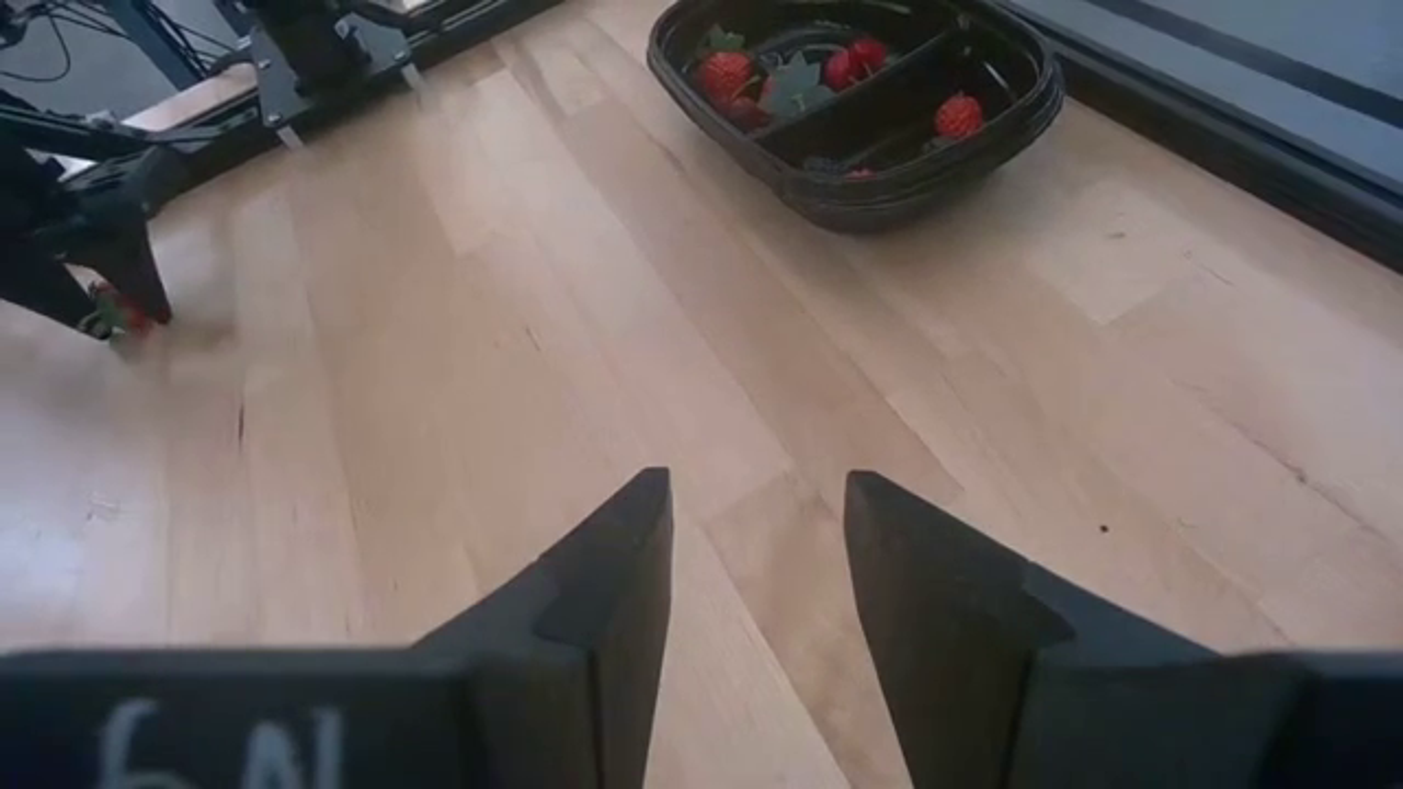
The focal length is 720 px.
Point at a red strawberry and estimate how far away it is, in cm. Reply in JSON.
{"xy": [961, 112], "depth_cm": 36.4}
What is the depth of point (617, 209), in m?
0.42
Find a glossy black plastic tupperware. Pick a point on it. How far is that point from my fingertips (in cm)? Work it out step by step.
Where the fingertips would meet: at (772, 518), depth ≈ 10.9 cm
Glossy black plastic tupperware: at (967, 51), depth ≈ 37.5 cm
Forward = object depth − fingertip depth = 37.5 − 10.9 = 26.6 cm
Right of the fingertips ≈ 13.0 cm
Down from the fingertips ≈ -20.1 cm
Distance = √(forward² + right² + down²) = √(26.6² + 13.0² + (-20.1)²) = 35.8 cm
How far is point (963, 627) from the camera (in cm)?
7.3
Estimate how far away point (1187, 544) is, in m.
0.24
